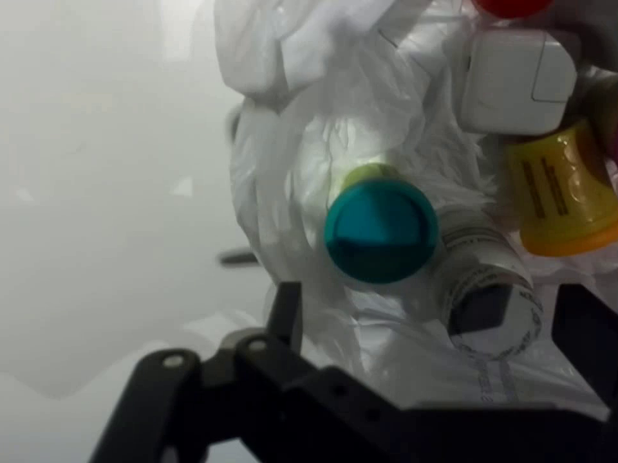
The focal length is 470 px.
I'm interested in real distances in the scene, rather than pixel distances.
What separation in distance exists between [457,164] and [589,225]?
0.068m

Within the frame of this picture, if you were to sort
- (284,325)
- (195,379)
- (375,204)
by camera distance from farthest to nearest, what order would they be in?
1. (375,204)
2. (284,325)
3. (195,379)

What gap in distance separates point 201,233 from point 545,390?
0.212m

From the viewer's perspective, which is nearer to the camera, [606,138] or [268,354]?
[268,354]

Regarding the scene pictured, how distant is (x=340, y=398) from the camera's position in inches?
3.50

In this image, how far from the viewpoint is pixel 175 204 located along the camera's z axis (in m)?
0.274

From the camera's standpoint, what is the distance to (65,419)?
361 millimetres

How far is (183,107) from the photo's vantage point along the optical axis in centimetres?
24.9

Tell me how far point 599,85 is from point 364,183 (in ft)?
0.414

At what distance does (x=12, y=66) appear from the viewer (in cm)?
24.8

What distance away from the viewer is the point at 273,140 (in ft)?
0.710

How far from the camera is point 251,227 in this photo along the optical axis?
0.660ft

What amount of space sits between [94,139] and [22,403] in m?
0.219

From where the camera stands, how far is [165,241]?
285 mm

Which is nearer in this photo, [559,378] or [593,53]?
[593,53]

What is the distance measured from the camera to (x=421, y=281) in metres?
0.238

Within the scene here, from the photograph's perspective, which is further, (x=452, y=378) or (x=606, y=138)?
(x=452, y=378)

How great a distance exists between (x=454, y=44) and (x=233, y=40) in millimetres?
103

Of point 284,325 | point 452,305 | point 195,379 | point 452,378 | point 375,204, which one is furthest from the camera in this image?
point 452,378

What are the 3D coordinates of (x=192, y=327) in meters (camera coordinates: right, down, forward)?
(-0.076, 0.063, 0.313)

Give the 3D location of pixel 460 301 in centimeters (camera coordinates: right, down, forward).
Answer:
(6.0, 2.8, 18.3)

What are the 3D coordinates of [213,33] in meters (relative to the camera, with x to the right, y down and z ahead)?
(-0.046, -0.095, 0.231)

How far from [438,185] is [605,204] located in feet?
0.257
